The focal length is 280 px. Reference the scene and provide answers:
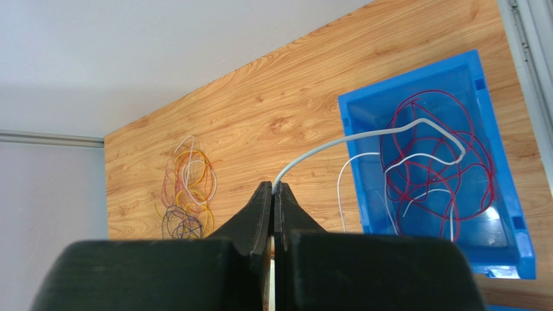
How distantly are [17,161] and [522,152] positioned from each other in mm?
1176

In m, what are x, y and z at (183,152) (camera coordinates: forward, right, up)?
(0.715, -0.239, 0.008)

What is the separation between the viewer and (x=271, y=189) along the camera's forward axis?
125 mm

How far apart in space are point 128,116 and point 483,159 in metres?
0.851

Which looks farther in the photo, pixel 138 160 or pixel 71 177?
pixel 71 177

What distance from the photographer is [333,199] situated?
1.576ft

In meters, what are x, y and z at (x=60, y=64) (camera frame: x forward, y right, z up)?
(0.504, -0.400, 0.168)

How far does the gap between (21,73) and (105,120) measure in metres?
0.315

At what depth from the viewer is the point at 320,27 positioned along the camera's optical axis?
1.657ft

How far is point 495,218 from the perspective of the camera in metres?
0.351

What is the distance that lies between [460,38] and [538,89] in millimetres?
114

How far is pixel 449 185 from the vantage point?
381 mm

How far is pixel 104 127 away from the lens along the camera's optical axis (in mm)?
886

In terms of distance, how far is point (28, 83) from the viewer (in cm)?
55.3

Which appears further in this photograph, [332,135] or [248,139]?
[248,139]

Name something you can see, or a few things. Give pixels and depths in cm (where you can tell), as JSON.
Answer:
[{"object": "white cable", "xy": [363, 135]}, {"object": "blue bin", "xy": [426, 226], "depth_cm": 39.5}]

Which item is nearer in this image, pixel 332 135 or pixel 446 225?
pixel 446 225

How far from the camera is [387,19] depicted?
43.9 cm
